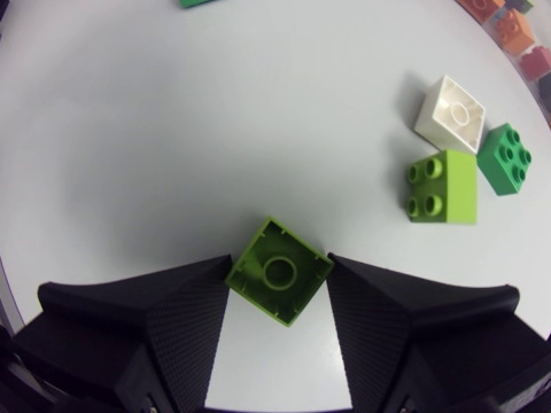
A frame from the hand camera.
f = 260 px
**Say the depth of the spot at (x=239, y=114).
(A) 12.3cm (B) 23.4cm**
(A)

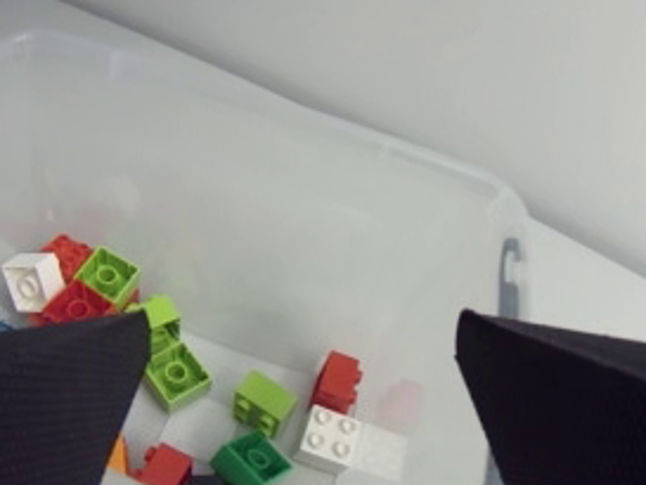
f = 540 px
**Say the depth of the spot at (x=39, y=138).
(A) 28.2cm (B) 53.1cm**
(A)

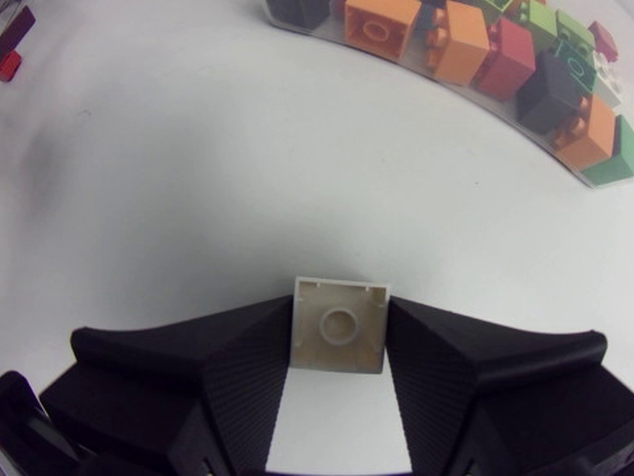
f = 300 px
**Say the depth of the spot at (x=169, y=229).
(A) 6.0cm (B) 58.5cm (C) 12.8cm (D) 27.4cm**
(C)

